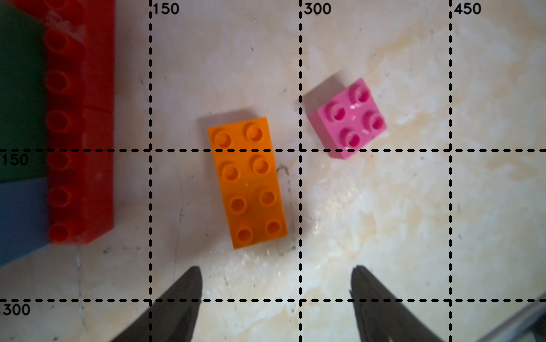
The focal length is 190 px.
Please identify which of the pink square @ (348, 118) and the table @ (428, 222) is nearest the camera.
The pink square, by the look of it.
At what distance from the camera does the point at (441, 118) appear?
Maybe 13.6 cm.
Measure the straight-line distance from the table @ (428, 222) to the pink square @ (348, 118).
About 10.3 cm, straight-line.
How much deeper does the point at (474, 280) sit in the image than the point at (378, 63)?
The gap is 2.7 cm.
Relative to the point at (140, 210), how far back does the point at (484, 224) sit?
3.4 cm.
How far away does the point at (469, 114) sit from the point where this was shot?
The depth is 13.9 cm.
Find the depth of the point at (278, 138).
Looks like 12.3 cm.
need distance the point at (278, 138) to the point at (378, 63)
They're about 8.1 cm apart.
